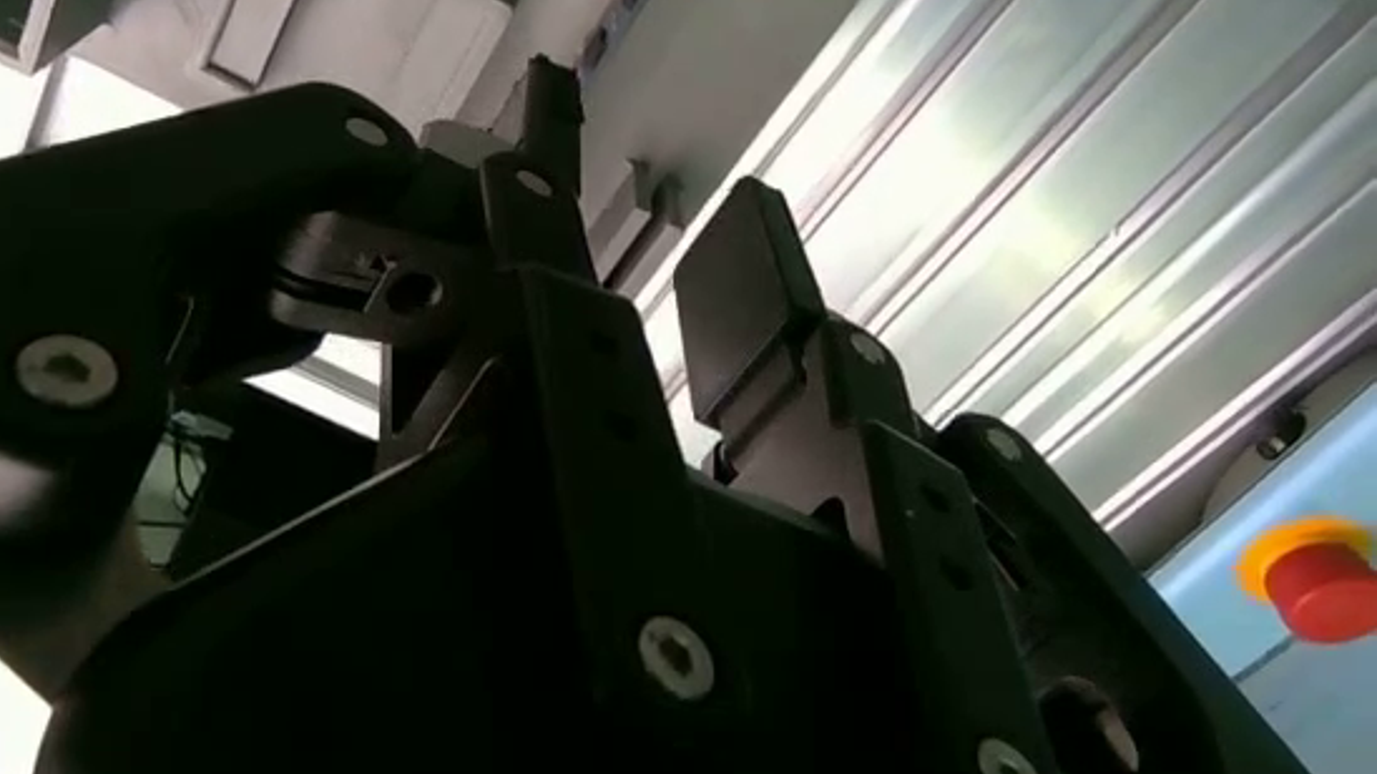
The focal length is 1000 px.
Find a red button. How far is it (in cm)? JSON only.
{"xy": [1322, 586], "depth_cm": 27.8}
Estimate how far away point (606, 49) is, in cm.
24.6
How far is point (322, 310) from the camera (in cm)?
10.4
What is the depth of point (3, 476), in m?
0.062
